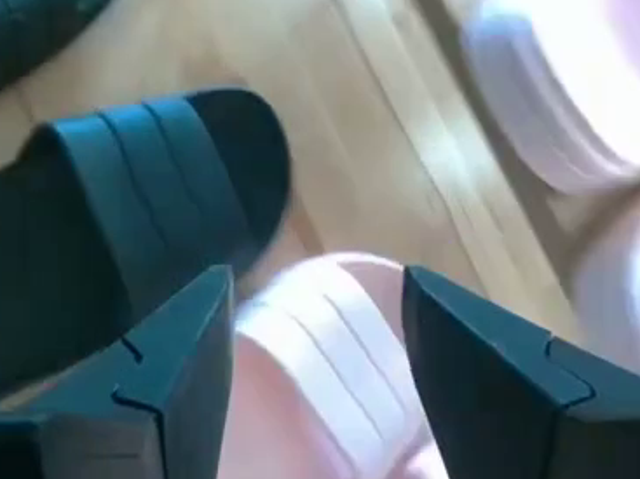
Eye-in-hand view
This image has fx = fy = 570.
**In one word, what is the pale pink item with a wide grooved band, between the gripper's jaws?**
Sandal

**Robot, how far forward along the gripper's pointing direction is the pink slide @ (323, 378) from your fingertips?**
About 10.8 centimeters

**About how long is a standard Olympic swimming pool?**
A standard Olympic swimming pool is 50 metres long.

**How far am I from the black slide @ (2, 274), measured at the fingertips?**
About 17.5 centimeters

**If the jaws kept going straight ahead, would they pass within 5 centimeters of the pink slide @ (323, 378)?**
No

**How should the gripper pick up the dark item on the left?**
Close the jaws gently on its wide strap and lift slowly.

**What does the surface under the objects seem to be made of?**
Light wood

